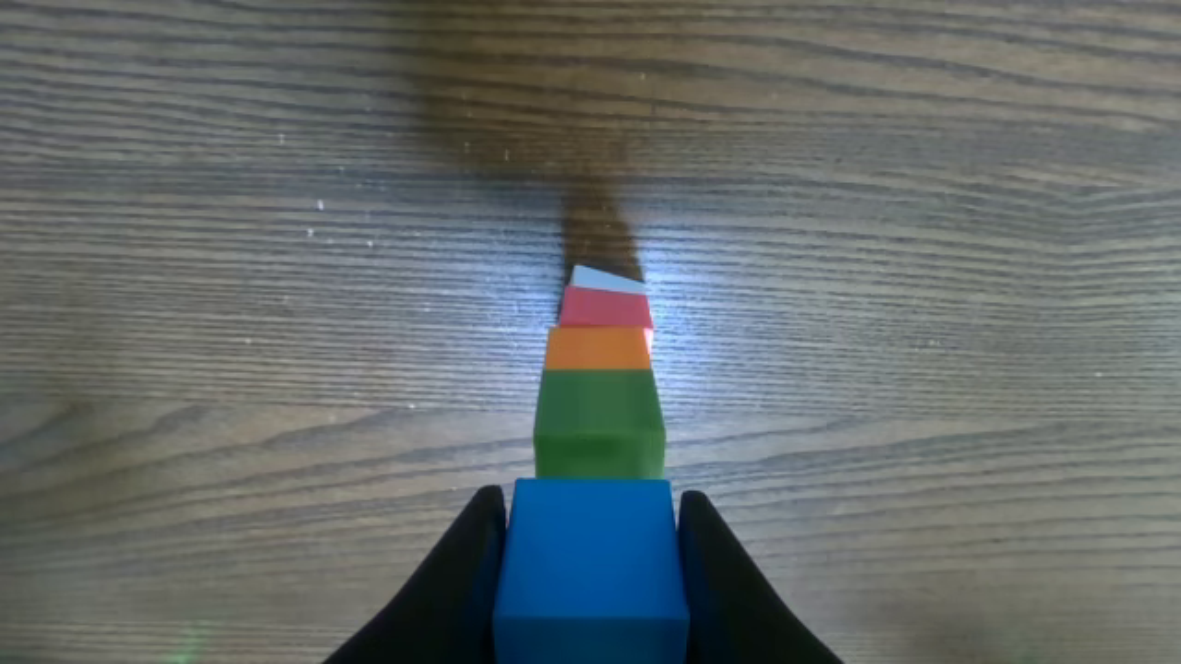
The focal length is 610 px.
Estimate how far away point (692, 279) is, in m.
0.21
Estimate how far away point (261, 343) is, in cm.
22.4
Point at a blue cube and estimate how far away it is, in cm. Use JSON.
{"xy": [593, 609], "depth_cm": 8.0}
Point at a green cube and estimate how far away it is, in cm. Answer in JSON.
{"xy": [600, 421], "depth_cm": 12.4}
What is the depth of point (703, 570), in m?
0.08
